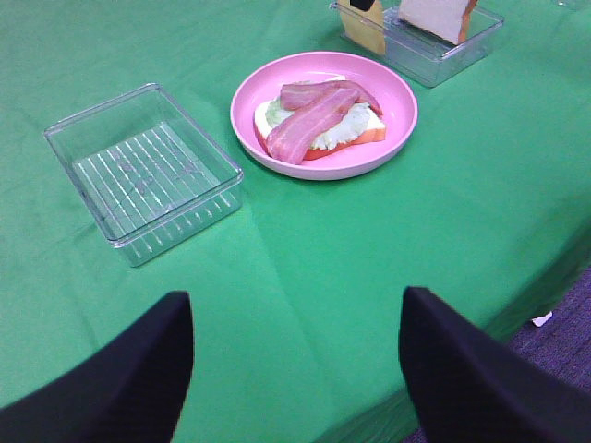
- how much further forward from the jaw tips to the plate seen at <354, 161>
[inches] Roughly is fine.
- 15 inches.
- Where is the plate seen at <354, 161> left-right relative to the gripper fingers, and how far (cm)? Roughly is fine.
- Right: 7 centimetres.
